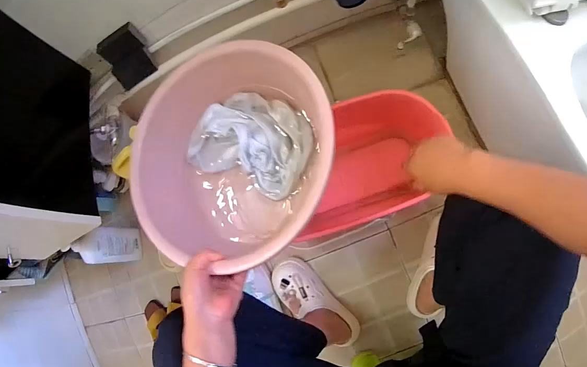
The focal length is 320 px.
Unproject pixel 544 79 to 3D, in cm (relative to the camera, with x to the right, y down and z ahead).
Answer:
(33.3, -14.0, 31.8)

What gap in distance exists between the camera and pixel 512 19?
0.341 m

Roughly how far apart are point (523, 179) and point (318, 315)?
501 mm

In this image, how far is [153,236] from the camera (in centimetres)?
41.3

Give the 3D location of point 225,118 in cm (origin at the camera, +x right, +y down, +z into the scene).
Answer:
(-11.4, -10.1, 50.7)

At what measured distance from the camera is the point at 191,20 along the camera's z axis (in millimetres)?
582

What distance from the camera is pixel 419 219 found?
0.712 metres

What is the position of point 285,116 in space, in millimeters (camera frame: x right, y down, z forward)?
(-15, -101, 484)

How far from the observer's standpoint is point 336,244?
739 millimetres

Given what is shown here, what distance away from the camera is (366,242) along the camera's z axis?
735 millimetres

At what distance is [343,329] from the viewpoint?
64.2 centimetres

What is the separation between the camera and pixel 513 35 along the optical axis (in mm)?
338

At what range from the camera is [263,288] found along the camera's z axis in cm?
73.8
